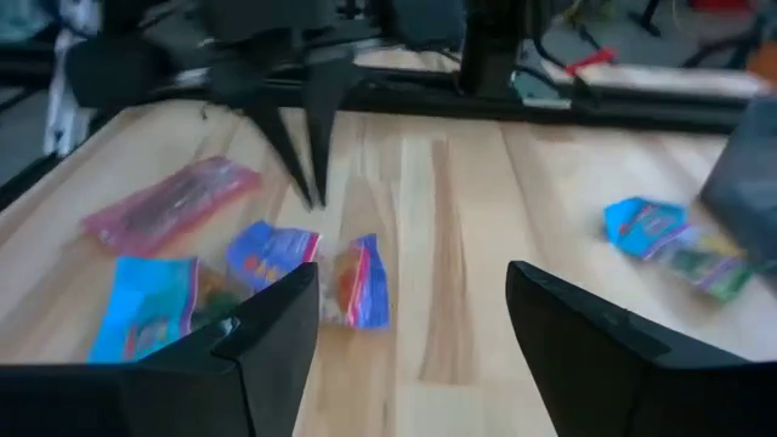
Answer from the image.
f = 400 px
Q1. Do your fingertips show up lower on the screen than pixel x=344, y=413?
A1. no

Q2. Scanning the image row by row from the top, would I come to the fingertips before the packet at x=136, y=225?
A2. no

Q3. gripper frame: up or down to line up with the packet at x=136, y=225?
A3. down

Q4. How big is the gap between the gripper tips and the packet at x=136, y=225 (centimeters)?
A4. 23.1 cm

